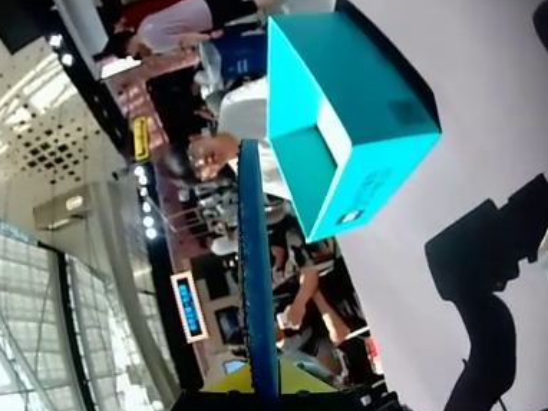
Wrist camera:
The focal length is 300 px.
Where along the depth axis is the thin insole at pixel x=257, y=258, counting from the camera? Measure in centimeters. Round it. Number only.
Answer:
9
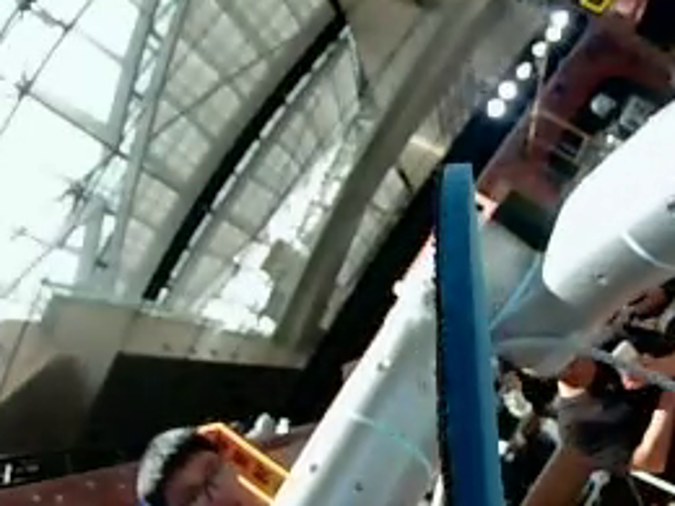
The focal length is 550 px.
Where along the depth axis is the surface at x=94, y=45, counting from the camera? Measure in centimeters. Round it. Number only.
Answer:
412
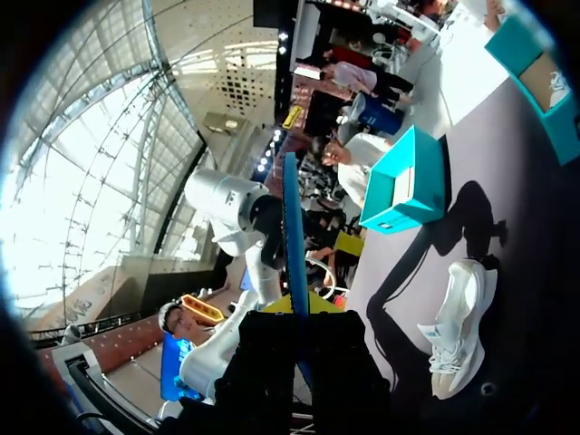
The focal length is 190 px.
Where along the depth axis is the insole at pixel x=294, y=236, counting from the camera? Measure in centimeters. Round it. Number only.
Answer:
9
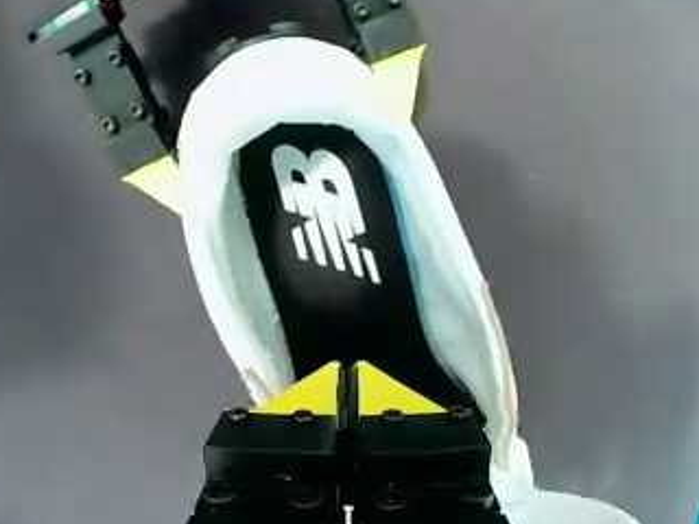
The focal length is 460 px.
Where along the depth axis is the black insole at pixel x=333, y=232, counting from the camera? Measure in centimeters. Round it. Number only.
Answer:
17
